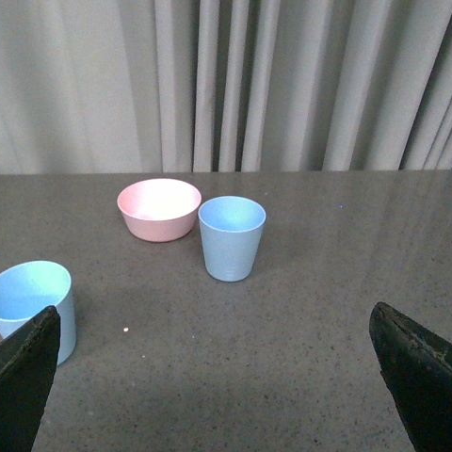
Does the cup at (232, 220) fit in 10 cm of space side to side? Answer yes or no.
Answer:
Yes
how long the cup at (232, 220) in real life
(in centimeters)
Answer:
10.2 cm
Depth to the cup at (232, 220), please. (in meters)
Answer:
0.465 m
